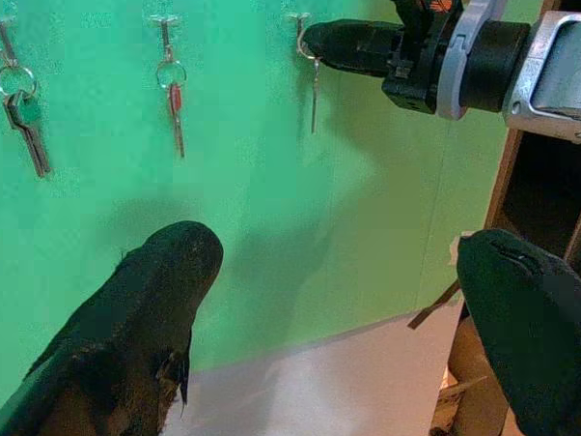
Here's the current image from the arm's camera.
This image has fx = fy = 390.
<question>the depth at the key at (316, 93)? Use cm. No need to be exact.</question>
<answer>30 cm</answer>
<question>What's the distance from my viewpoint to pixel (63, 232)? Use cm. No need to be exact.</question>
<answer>28 cm</answer>
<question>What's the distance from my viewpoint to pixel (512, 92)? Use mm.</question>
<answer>196 mm</answer>
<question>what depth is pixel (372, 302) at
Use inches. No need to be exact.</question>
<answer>17 in</answer>
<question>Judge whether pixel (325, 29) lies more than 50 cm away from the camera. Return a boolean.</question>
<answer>False</answer>
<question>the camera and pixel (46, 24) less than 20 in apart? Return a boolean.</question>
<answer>True</answer>
